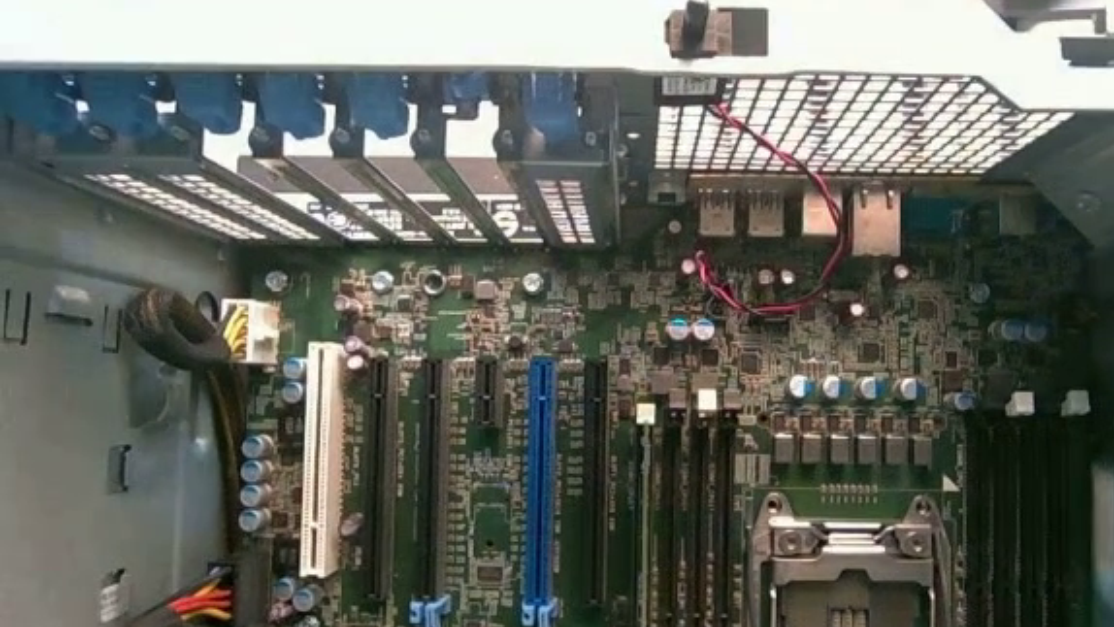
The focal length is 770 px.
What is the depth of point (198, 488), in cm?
27.9
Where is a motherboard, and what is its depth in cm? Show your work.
Position in the image: (524, 459)
Edges: (243, 503), (1029, 489)
Size in pixels = sqrt((1029 - 243)**2 + (503 - 489)**2) = 786 px
Real size ~ 29.6 cm
Distance from the camera = focal length * real size / size in pixels = 770 * 29.6 / 786 = 29.0 cm
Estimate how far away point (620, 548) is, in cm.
29.0
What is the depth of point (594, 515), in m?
0.287
